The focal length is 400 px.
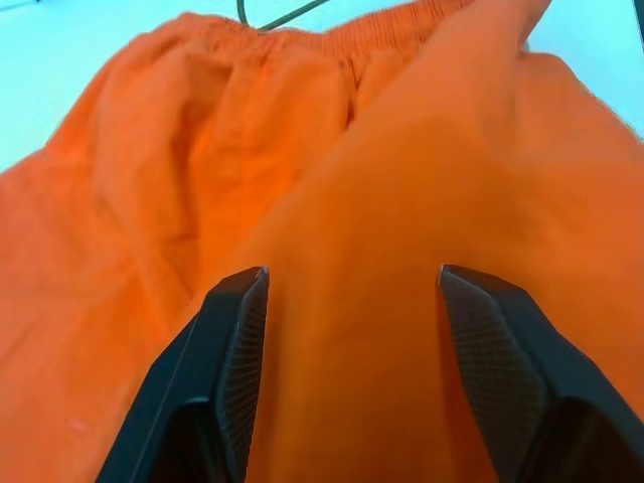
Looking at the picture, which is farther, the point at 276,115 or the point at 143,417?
the point at 276,115

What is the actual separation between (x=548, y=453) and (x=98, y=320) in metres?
0.155

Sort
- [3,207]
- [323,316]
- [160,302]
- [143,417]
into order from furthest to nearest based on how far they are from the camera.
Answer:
[3,207] → [160,302] → [323,316] → [143,417]

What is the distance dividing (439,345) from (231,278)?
5.3 centimetres

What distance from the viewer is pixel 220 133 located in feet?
0.608

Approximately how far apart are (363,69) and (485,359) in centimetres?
15.9

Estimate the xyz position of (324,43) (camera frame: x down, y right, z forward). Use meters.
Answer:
(-0.105, 0.001, 0.206)

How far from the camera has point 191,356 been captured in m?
0.066

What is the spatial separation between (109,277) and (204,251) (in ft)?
0.138

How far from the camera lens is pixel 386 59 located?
19.1cm

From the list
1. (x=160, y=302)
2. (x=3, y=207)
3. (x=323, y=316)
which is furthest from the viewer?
(x=3, y=207)

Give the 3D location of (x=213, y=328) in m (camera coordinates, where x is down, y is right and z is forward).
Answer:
(0.015, -0.020, 0.071)

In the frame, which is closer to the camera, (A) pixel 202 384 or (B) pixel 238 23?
(A) pixel 202 384

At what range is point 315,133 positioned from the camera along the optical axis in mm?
176

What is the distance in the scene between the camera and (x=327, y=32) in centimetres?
21.2

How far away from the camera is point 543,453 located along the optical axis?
0.063 metres

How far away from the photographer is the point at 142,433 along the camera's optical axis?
56 mm

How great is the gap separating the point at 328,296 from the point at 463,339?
0.034 metres

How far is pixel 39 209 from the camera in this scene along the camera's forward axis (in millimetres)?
202

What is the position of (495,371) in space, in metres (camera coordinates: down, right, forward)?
(0.024, 0.032, 0.073)

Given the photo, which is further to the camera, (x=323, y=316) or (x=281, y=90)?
(x=281, y=90)

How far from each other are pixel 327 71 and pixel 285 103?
26 millimetres

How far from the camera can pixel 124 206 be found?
0.166m
